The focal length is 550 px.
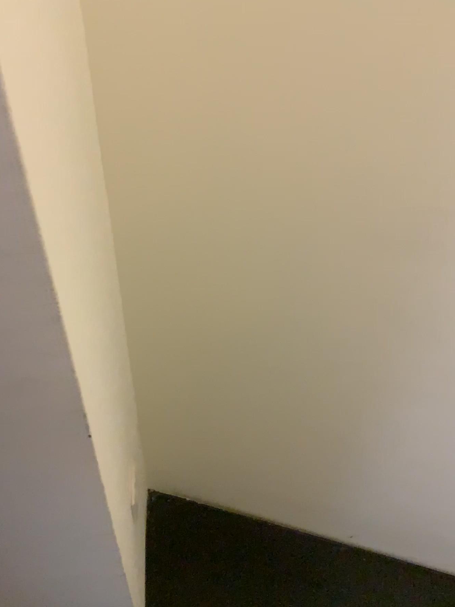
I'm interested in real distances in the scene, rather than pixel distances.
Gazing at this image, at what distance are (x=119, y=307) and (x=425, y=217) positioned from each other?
1.81 ft

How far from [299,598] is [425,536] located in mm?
334

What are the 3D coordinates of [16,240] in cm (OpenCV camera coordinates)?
(-16, -5, 42)

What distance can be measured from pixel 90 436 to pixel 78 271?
7.4 inches

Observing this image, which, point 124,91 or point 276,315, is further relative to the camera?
point 276,315

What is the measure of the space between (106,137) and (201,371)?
509 mm

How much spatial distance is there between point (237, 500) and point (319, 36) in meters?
1.16

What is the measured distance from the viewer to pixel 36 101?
42 cm

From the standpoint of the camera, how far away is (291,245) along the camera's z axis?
2.73ft

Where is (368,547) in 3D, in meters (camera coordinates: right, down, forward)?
(0.36, 0.61, 1.40)

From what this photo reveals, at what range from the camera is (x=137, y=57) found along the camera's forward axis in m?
0.69

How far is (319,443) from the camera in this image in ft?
3.81

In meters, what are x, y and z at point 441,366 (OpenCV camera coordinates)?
(0.35, 0.10, 0.91)

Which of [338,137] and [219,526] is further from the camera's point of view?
[219,526]

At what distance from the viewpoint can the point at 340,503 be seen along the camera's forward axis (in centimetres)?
130

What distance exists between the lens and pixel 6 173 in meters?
0.38

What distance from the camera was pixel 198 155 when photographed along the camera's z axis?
0.77 m

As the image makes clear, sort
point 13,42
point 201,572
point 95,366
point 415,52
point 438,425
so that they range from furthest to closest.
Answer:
point 201,572 → point 438,425 → point 95,366 → point 415,52 → point 13,42

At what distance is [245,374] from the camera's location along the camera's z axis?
3.51 feet

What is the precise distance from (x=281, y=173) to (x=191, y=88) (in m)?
0.16

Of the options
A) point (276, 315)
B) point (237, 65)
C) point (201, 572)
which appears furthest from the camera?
point (201, 572)

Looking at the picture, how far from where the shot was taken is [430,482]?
1.14 metres

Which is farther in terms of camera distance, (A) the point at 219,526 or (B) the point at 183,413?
(A) the point at 219,526
